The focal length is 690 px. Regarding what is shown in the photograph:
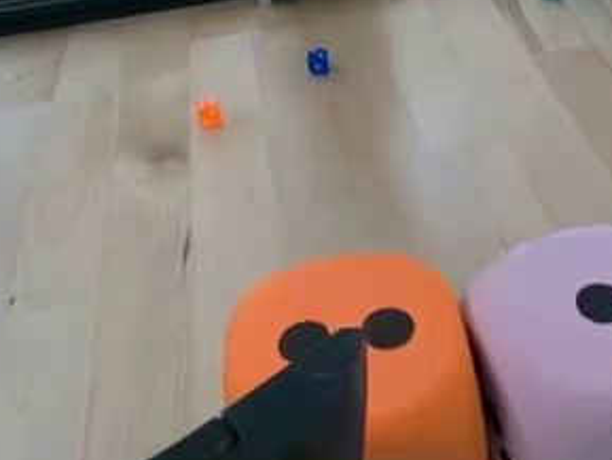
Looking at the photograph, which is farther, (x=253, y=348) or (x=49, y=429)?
(x=49, y=429)

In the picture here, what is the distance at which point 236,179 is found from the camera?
42.2cm

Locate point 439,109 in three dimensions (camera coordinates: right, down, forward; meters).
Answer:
(0.087, -0.078, 0.437)

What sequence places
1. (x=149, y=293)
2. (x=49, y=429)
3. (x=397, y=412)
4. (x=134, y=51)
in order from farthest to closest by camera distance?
(x=134, y=51)
(x=149, y=293)
(x=49, y=429)
(x=397, y=412)

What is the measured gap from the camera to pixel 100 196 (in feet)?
1.417

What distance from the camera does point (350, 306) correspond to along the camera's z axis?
0.769ft

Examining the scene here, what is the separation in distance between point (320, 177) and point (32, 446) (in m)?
0.198

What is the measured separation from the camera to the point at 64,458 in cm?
30.9

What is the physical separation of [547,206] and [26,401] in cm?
27.0

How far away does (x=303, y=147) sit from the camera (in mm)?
433

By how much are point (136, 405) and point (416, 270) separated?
0.491ft

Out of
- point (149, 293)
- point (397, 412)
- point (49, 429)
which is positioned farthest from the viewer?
point (149, 293)

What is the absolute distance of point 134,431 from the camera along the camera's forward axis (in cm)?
31.1

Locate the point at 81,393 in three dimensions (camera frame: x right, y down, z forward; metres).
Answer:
(-0.098, 0.073, 0.331)

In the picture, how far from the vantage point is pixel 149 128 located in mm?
475

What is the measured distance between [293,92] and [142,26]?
167mm

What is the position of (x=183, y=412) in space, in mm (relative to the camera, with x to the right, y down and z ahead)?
(-51, 79, 313)

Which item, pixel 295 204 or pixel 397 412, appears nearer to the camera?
pixel 397 412

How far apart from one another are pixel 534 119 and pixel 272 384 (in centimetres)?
37.0

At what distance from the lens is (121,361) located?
0.340m

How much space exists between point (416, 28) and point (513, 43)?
7.6 cm

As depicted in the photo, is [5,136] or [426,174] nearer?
[426,174]

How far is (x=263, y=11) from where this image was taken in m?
0.566
